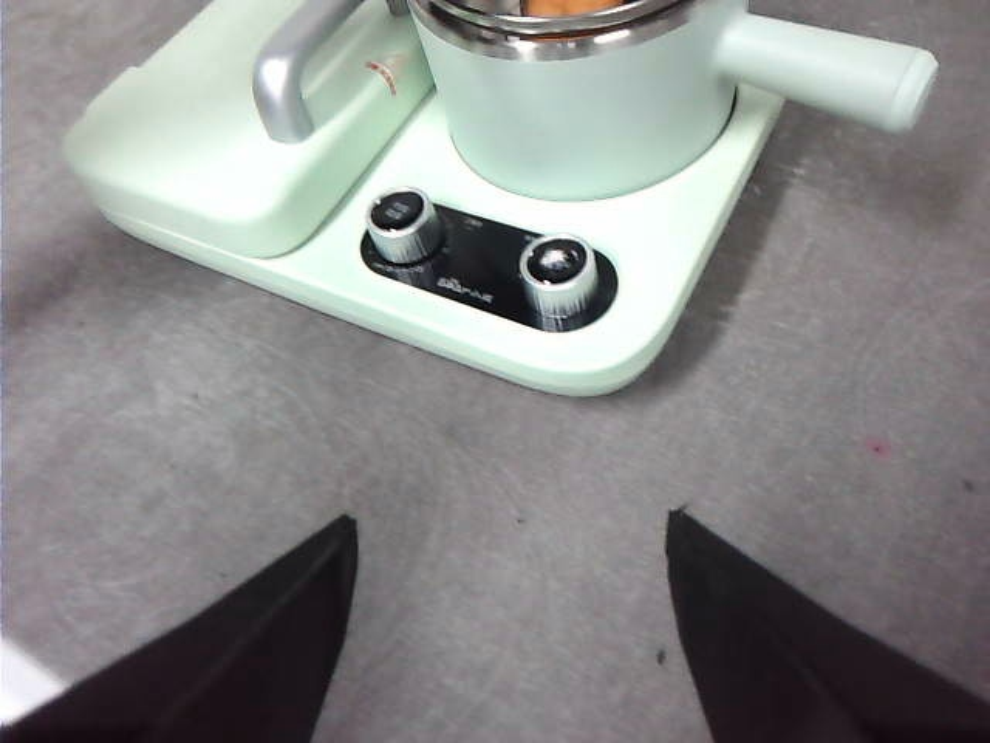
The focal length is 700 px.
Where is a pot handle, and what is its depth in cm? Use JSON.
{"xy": [828, 70], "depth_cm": 27.8}
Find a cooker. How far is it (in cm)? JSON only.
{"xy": [511, 332], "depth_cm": 30.9}
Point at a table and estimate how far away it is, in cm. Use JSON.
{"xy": [867, 513], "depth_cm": 29.7}
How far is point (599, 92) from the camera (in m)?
0.291
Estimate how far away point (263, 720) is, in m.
0.087
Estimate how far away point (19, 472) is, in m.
0.384
